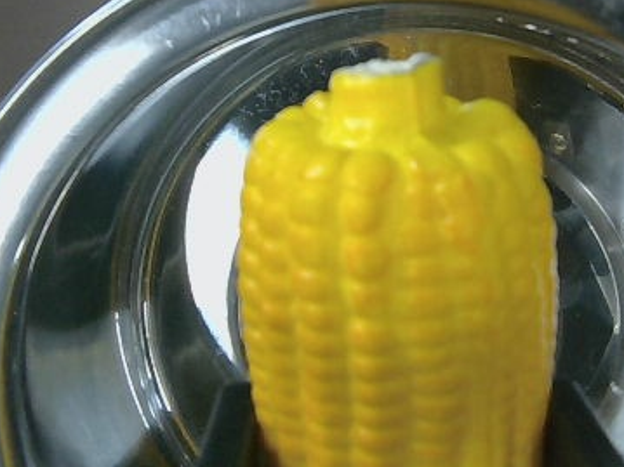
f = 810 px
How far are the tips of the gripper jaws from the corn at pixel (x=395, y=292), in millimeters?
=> 48 mm
